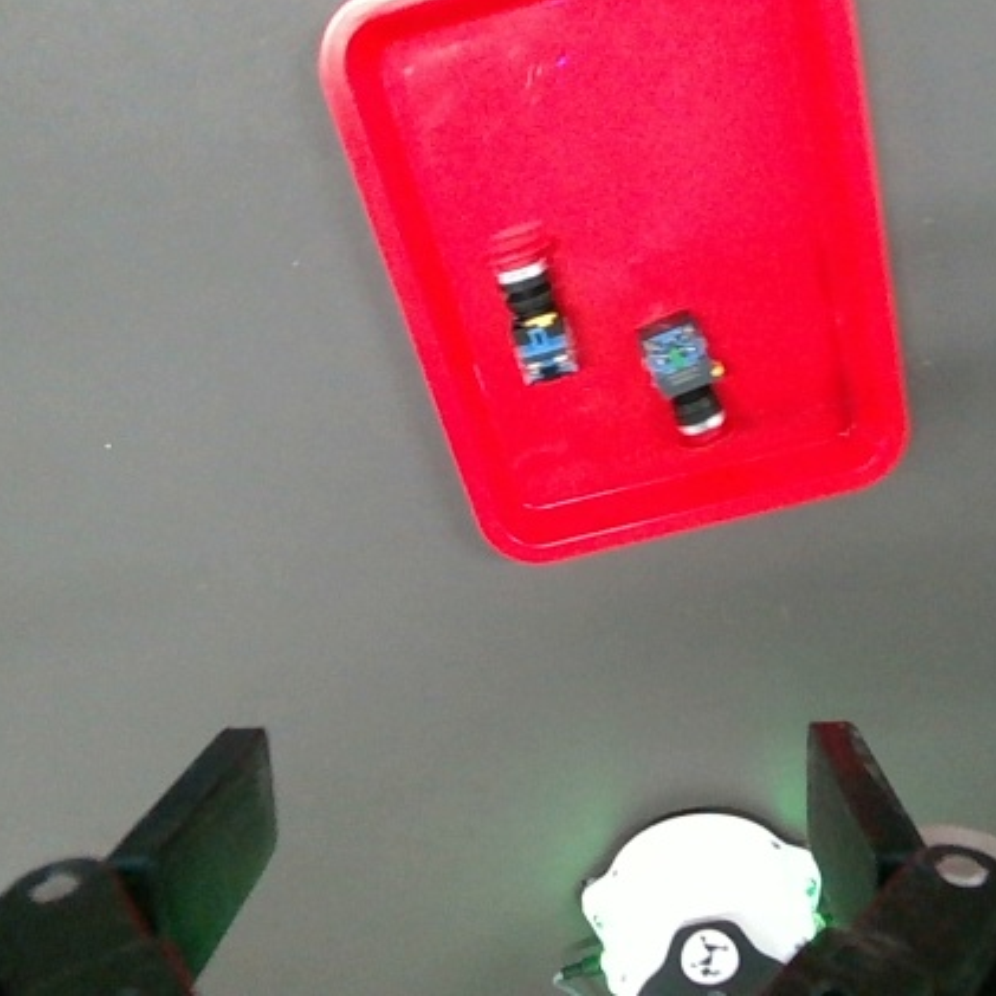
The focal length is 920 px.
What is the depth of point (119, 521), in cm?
59.1
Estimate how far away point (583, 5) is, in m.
0.475
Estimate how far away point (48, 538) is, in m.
0.594
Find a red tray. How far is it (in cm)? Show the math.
Location: (637, 83)
Endpoints: (400, 298), (871, 166)
Size in the image = √((871 - 400)² + (298 - 166)²) = 489 px
Actual size ≈ 26.7 cm
Distance from the camera = focal length · actual size / size in the image = 920 · 26.7 / 489 = 50.2 cm
